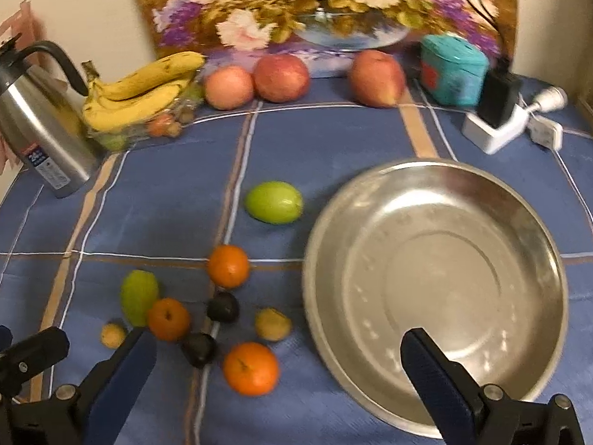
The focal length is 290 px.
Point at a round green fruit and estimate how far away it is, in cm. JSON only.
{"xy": [273, 202], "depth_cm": 24.9}
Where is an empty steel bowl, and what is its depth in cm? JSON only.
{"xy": [435, 291], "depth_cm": 21.2}
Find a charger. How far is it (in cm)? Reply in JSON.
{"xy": [494, 119], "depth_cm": 24.1}
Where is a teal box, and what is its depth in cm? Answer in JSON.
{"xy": [452, 68], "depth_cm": 26.6}
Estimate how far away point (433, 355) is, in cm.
8.0
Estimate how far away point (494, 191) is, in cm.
21.4
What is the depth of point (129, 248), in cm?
29.4
